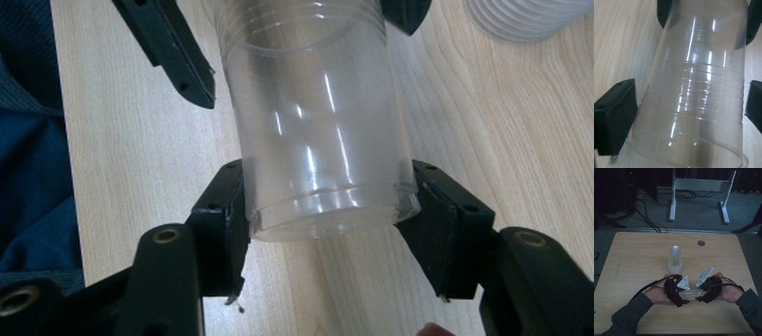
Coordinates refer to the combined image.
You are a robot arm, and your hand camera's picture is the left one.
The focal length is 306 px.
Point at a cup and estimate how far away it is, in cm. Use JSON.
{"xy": [318, 119], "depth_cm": 7.6}
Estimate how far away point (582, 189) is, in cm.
18.6
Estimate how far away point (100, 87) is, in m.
0.190
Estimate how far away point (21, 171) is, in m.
0.216
